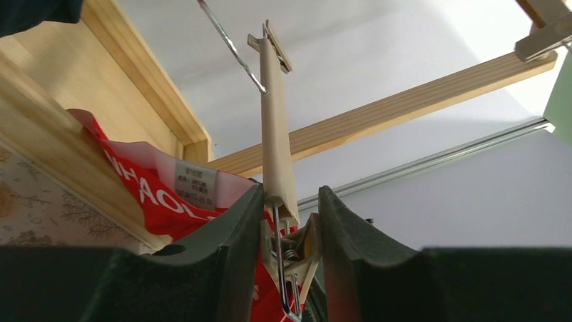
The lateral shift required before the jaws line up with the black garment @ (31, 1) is 6.9 inches to the left.
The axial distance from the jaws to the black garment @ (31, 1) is 5.1 inches.
